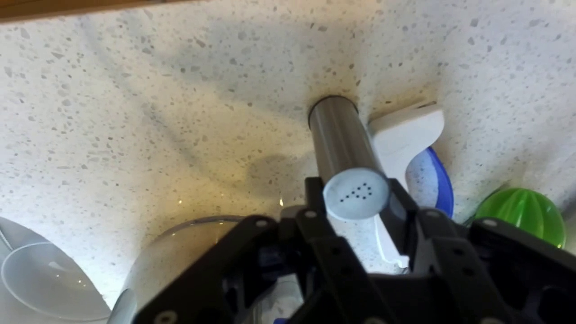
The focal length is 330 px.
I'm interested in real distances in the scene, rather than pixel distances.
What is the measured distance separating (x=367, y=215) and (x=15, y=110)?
0.712 feet

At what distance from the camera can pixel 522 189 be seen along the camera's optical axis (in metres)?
0.249

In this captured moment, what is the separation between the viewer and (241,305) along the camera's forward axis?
10.1cm

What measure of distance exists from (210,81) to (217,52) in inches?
0.73

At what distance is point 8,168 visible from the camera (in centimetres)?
22.3

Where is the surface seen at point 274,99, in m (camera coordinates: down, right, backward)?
(-0.041, -0.010, -0.213)

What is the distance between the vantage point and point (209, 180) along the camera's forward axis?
242 mm

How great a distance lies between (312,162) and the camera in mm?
241

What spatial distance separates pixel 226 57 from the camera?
0.196 m

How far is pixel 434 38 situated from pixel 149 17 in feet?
0.544

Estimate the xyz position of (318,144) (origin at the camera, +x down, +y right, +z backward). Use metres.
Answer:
(-0.010, 0.016, -0.183)

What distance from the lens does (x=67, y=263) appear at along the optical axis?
0.511 meters

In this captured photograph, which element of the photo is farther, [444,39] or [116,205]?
[116,205]

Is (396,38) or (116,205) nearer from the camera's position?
(396,38)

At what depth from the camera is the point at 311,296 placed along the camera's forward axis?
0.089m

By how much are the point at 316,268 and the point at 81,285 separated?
22.90 inches

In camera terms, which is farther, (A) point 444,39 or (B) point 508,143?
(B) point 508,143
